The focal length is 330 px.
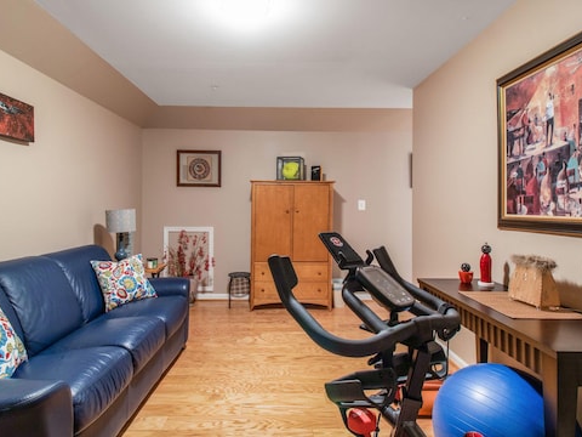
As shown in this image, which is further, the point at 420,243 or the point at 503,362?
the point at 420,243

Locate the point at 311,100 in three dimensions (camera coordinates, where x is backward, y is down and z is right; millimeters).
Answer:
(-3705, -1342, 221)

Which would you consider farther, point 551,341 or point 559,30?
point 559,30

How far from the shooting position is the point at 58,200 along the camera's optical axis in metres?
2.72

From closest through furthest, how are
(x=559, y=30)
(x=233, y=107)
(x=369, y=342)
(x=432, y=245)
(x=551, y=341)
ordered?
1. (x=369, y=342)
2. (x=551, y=341)
3. (x=559, y=30)
4. (x=432, y=245)
5. (x=233, y=107)

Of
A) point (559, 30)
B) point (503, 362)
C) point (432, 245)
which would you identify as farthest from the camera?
point (432, 245)

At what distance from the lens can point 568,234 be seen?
1621mm

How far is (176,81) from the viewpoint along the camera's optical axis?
3194 mm

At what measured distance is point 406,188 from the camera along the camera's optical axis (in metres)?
4.58

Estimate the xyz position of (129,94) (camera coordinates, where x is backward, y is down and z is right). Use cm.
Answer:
(-346, -134, -174)

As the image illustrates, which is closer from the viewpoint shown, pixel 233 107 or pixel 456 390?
pixel 456 390

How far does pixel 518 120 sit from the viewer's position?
76.2 inches

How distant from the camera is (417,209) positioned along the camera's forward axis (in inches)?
127

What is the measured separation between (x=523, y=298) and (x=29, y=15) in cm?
327

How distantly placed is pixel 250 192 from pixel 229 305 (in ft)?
5.02

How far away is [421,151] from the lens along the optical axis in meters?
3.13

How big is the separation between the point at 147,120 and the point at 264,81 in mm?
1955

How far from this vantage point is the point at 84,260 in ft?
8.33

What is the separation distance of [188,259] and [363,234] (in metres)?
2.44

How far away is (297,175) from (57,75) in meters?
2.64

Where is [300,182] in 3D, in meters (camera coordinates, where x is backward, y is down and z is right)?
(-4.05, -0.45, 0.11)

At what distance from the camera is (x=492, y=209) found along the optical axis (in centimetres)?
219

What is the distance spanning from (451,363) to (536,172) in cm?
163
